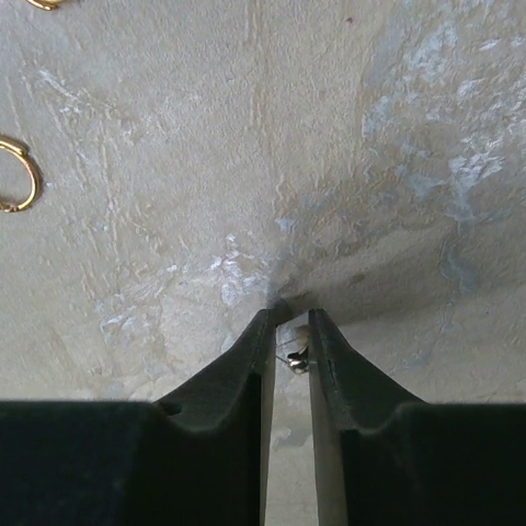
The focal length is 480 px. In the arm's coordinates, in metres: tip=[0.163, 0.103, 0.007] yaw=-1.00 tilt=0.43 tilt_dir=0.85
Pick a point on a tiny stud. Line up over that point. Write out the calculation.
Tiny stud: pixel (297, 357)
Where the gripper would land: (291, 314)
Gap right in the image: about 0.002 m
Gap up in the image: about -0.017 m
Image right, in the arm's axes = (cos(yaw), sin(yaw)) = (cos(-1.00), sin(-1.00)) = (0.540, -0.841)
Image up, in the arm's axes = (-sin(yaw), cos(yaw)) = (0.841, 0.540)
Move = gap right * image right + gap up * image up = 0.002 * (0.540, -0.841) + (-0.017) * (0.841, 0.540) = (-0.013, -0.011) m
Goal = tip + move = (0.163, 0.103) + (-0.013, -0.011) = (0.150, 0.092) m
Length of the move = sqrt((-0.013)^2 + (-0.011)^2) = 0.017 m
Lined up to begin with (within 0.02 m)? 0.017 < 0.02, so yes
